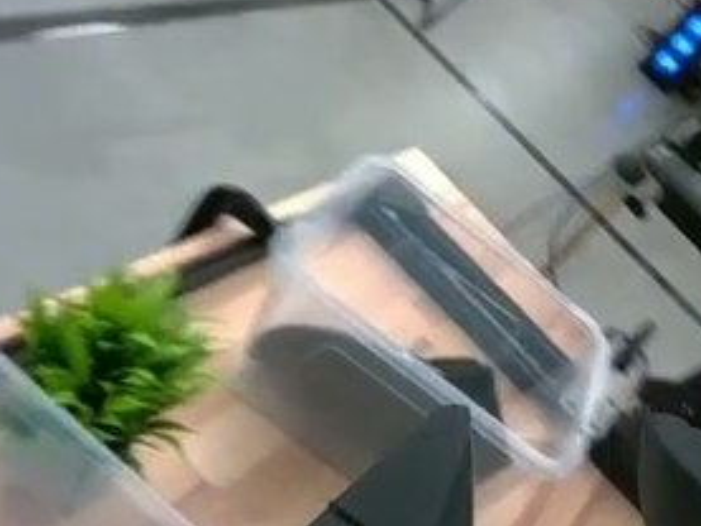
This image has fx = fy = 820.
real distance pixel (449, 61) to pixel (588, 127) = 0.706 m
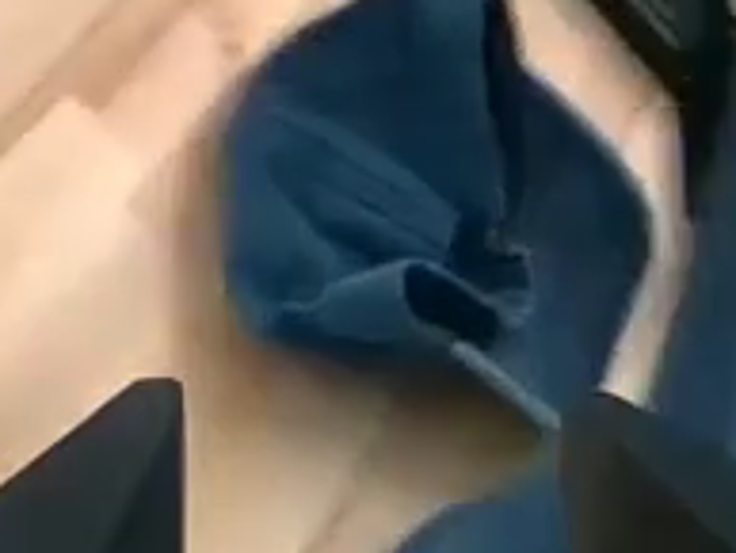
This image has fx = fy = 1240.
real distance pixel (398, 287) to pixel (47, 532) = 0.370 m
